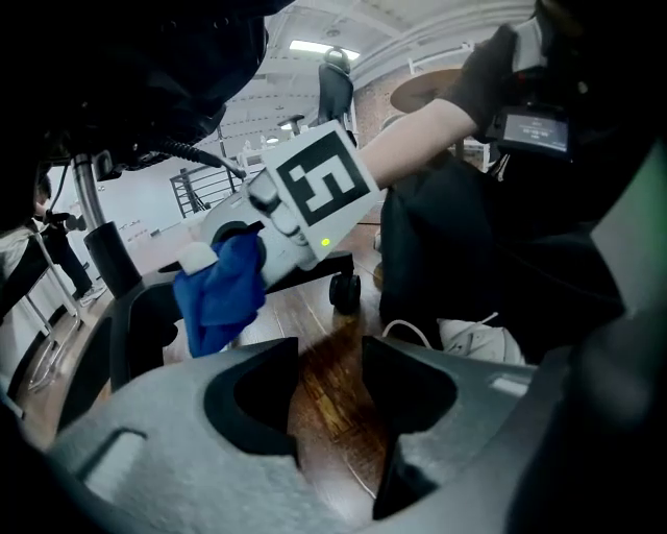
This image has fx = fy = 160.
Please report the distance between the lens and the spot at (x=283, y=163). 11.4 cm
Can you see whether the spot at (x=332, y=187) or the spot at (x=451, y=323) is farther from the camera? The spot at (x=451, y=323)
Let me know how far beyond the spot at (x=291, y=235) the spot at (x=340, y=324) sits along the viewing direction. 10.8 cm
At what distance from the camera does the spot at (x=378, y=272) appear? 34.8 cm
Please tell me the depth of the spot at (x=356, y=364) as seen from the camera. 19.1 cm
How far apart, point to point, are the spot at (x=291, y=235) and the spot at (x=332, y=187)? 5.6 cm
